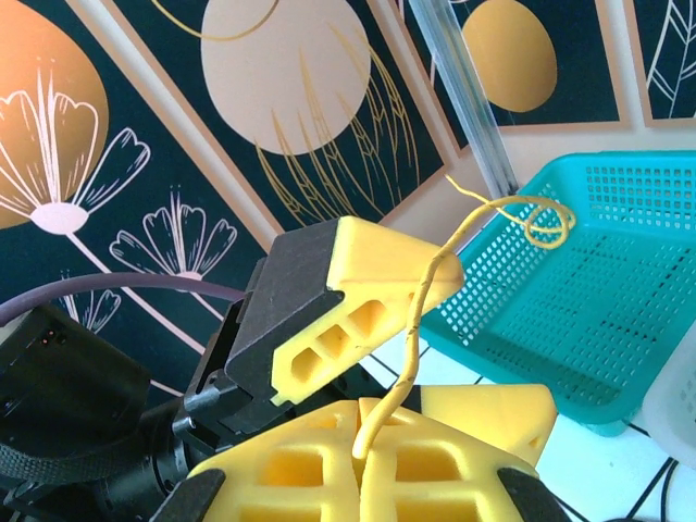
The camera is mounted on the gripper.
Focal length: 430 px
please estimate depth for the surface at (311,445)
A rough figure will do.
approximately 7 centimeters
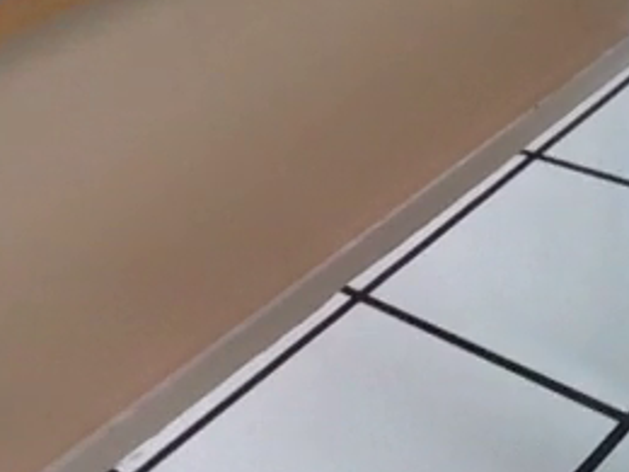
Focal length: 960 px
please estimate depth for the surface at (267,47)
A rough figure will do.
approximately 36 centimeters
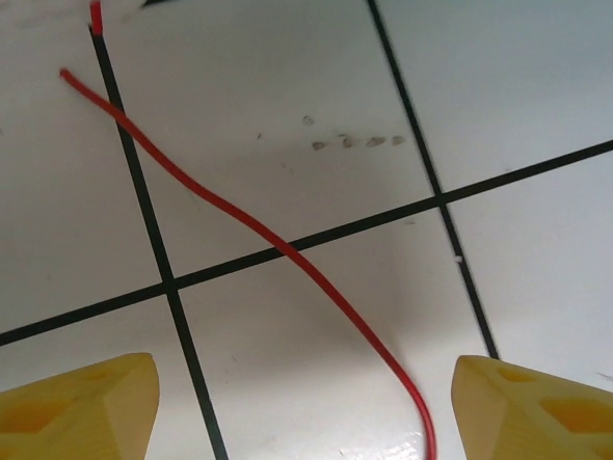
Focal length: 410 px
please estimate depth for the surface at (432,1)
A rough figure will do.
approximately 16 centimeters
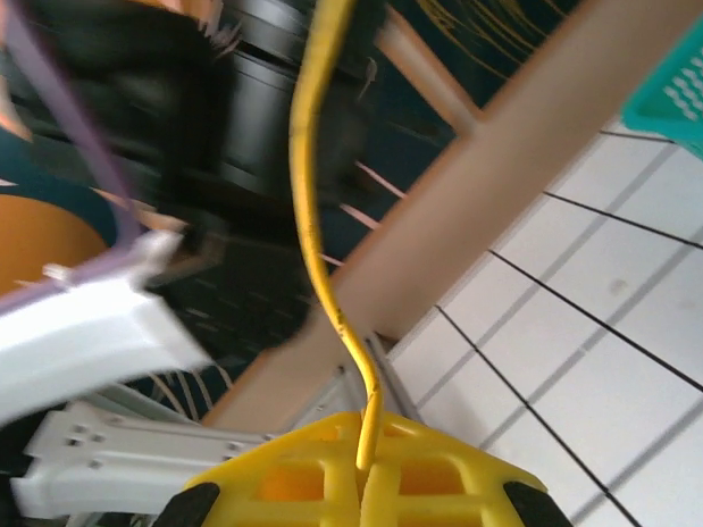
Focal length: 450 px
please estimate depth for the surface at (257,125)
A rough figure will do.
approximately 16 centimeters
